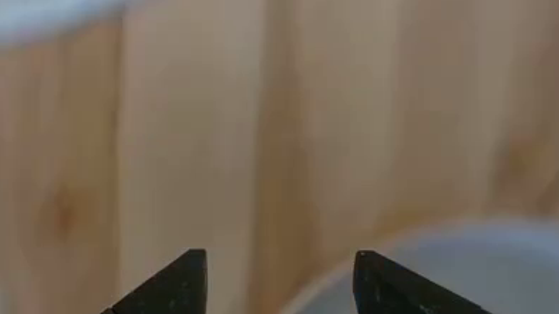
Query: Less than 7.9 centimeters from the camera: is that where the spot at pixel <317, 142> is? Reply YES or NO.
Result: NO.
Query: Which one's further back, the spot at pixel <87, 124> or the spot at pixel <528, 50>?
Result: The spot at pixel <528, 50>.
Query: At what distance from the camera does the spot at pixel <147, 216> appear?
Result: 15.2 centimeters.
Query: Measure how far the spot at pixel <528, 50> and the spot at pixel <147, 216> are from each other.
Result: 14.7 centimeters.
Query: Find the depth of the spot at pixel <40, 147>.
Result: 14.1 centimeters.
